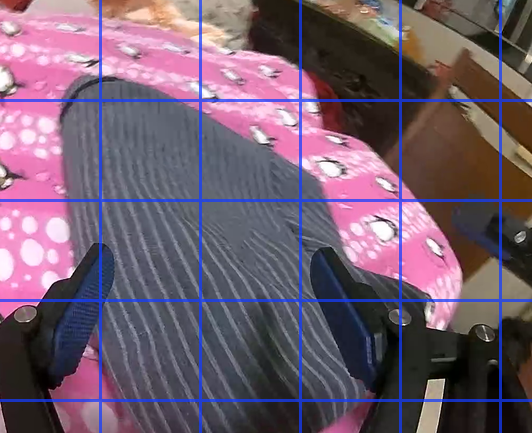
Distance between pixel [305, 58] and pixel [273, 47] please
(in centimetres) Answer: About 19.7 cm
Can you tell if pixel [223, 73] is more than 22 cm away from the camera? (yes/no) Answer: Yes
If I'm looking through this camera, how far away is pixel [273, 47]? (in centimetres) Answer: About 119.2 cm
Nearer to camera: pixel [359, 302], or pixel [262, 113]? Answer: Pixel [359, 302]
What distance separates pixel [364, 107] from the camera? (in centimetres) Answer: About 93.5 cm
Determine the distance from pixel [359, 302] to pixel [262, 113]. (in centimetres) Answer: About 48.5 cm
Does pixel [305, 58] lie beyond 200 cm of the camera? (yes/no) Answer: No
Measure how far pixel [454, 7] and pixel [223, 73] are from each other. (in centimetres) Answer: About 217.9 cm
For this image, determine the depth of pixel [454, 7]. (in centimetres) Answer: About 165.7 cm
